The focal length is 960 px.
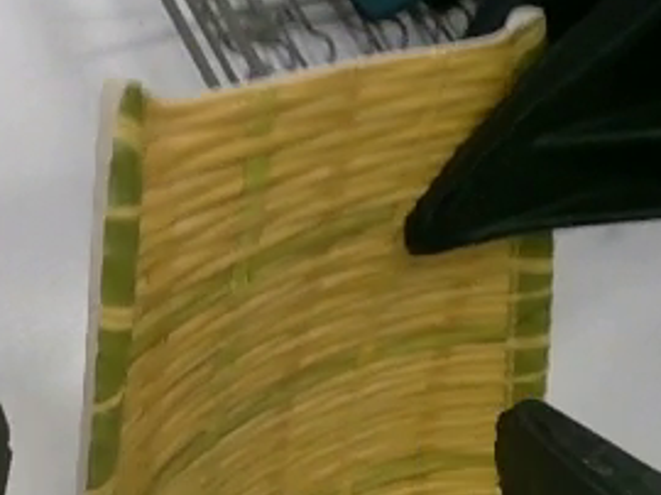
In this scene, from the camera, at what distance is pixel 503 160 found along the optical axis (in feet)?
0.739

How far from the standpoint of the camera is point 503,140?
22.2 cm

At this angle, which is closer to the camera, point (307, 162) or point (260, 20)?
point (307, 162)

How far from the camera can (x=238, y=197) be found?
17.7 cm

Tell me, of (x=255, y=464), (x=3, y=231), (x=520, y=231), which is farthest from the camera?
(x=3, y=231)

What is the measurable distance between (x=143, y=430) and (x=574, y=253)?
1.508ft

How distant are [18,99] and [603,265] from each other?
357 mm

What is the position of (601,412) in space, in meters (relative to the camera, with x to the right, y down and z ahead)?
(0.153, 0.094, 0.546)

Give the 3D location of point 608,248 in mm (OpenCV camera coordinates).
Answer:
(173, 1, 607)

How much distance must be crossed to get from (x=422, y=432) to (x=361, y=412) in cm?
2.3

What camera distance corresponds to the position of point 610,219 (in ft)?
0.794

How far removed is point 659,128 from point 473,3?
1.355ft

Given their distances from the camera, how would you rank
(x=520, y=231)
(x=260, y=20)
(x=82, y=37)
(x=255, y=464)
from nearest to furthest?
(x=255, y=464) < (x=520, y=231) < (x=82, y=37) < (x=260, y=20)

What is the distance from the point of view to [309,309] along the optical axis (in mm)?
208

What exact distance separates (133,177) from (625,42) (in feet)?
0.393

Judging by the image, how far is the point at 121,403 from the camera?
15.9 cm

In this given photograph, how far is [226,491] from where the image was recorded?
20.2 centimetres

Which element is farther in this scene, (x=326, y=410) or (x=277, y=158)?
(x=326, y=410)

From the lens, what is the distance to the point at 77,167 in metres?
0.454

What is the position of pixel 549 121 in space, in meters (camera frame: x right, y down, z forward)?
(0.050, -0.029, 0.224)

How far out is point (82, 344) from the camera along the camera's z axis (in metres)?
0.417

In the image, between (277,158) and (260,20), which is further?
(260,20)

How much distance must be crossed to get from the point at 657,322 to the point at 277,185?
46.9 cm
